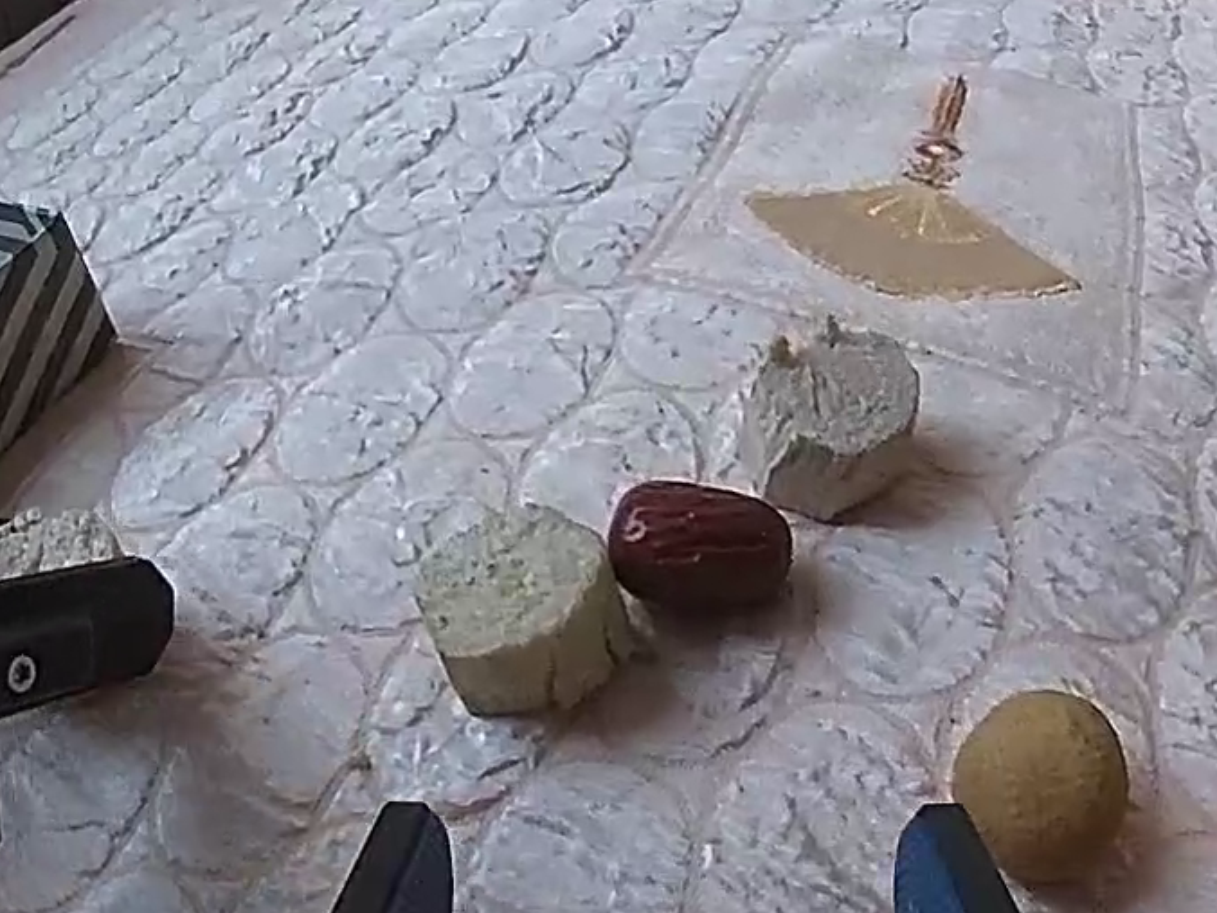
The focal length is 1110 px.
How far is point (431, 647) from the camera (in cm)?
17.4
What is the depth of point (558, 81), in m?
0.297
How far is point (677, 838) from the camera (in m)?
0.149
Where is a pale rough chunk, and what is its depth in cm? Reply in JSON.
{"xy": [521, 604], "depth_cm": 15.7}
